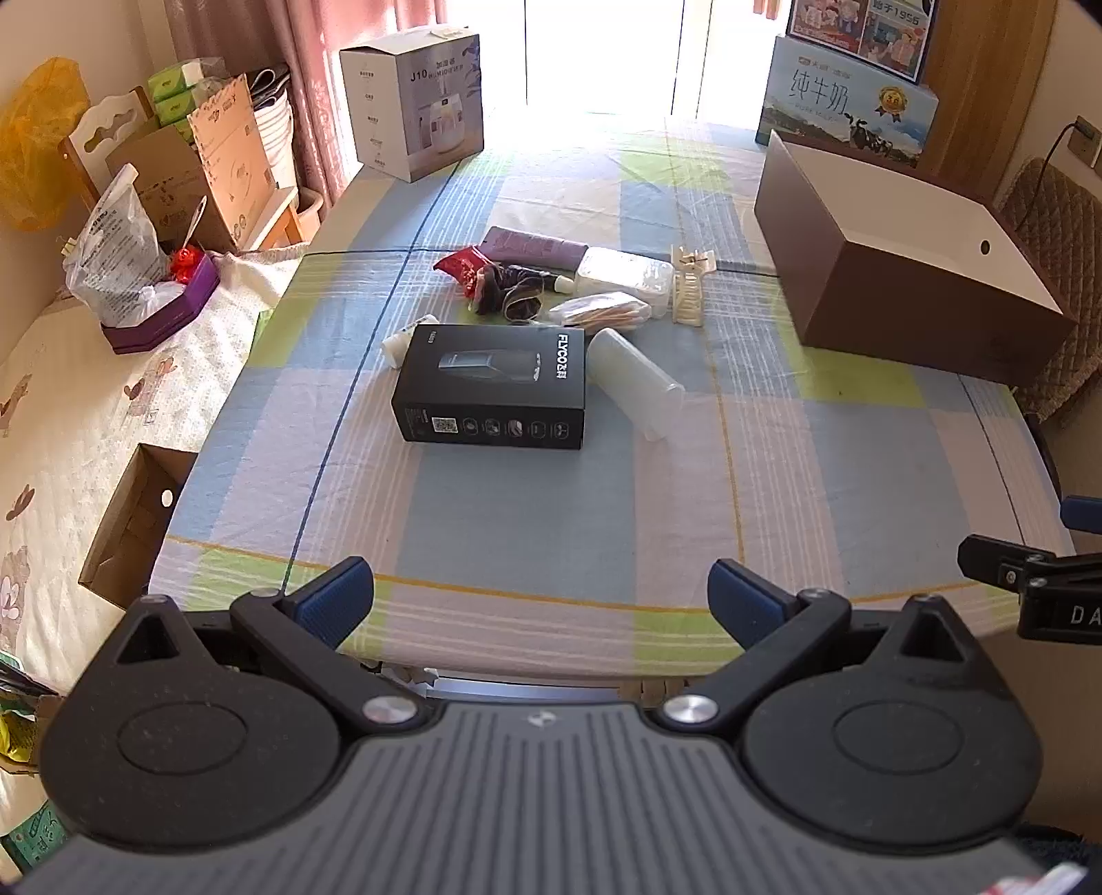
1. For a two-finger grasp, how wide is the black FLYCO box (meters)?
0.088
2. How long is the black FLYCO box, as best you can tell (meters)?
0.126
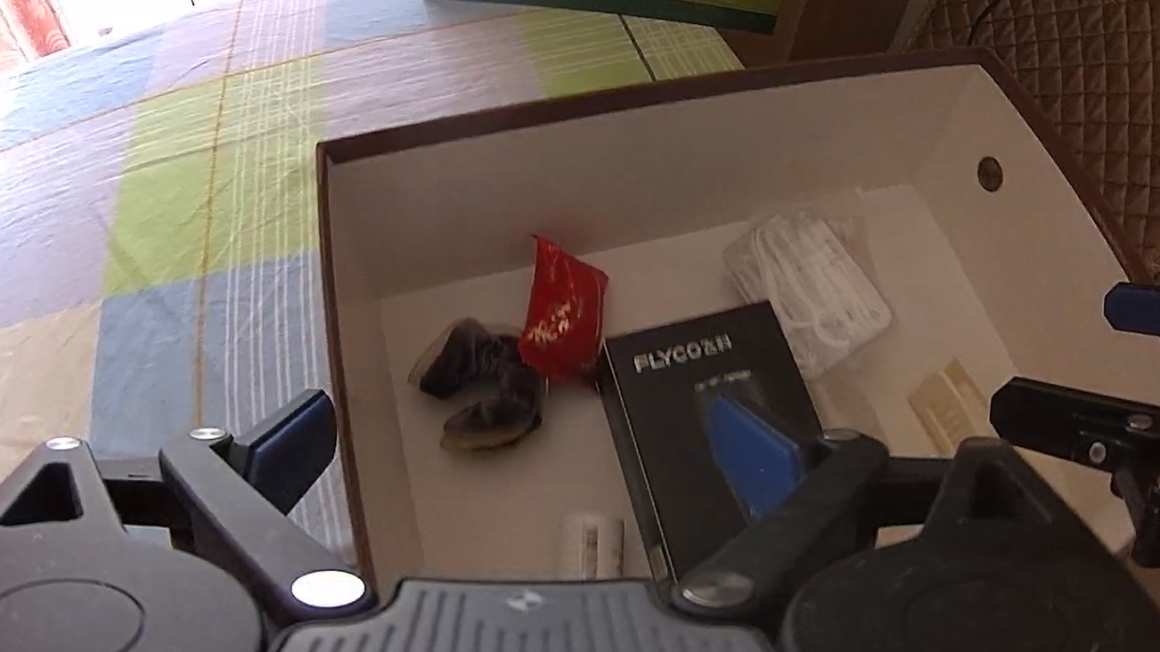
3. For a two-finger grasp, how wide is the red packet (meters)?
0.036
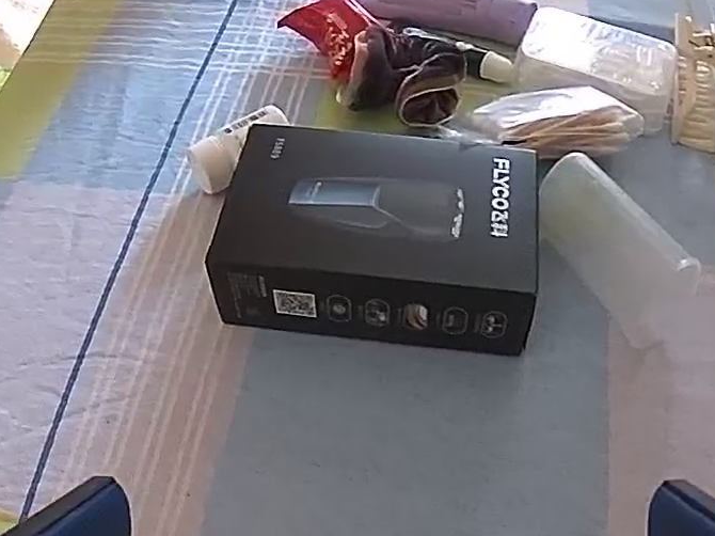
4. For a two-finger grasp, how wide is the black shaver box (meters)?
0.089
